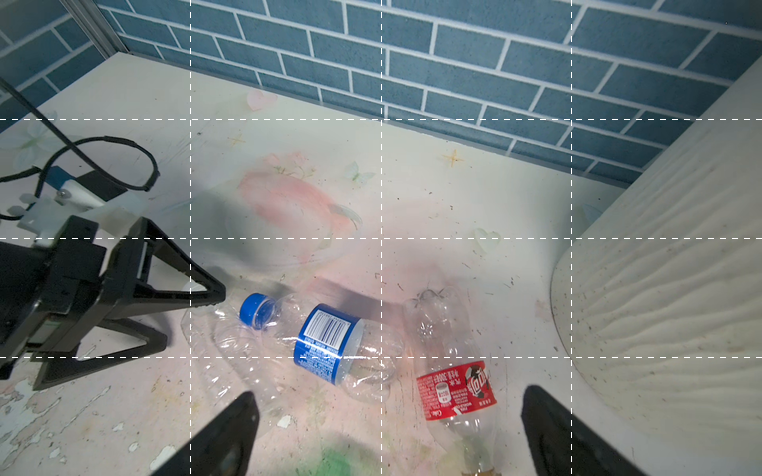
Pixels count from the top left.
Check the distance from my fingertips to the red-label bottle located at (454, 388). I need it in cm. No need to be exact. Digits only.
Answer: 14
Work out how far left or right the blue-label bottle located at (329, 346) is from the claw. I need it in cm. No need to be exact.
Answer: left: 5
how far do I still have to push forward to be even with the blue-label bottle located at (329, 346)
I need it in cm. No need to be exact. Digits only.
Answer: 10
